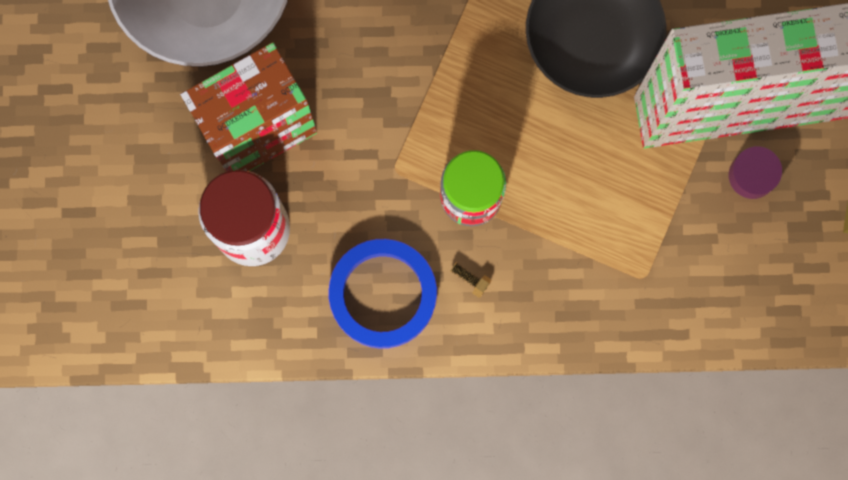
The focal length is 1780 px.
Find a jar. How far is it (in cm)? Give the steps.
Pixel: (472, 188)
Opposite edges: (440, 188), (505, 188)
Span in the image = 505 − 440 = 65 px
Actual span ≈ 6.0 cm
Depth = focal length × actual span ÷ span in the image = 1780 × 6.0 ÷ 65 = 164.3 cm
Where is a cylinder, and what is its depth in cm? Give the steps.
Pixel: (755, 172)
Opposite edges: (734, 190), (775, 155)
Span in the image = √((775 − 734)² + (190 − 155)²) = 54 px
Actual span ≈ 5.2 cm
Depth = focal length × actual span ÷ span in the image = 1780 × 5.2 ÷ 54 = 171.4 cm
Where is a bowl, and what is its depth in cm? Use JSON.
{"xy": [595, 43], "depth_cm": 175.5}
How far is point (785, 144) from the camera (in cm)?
174.9
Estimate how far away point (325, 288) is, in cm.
173.1
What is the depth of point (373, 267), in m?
1.734
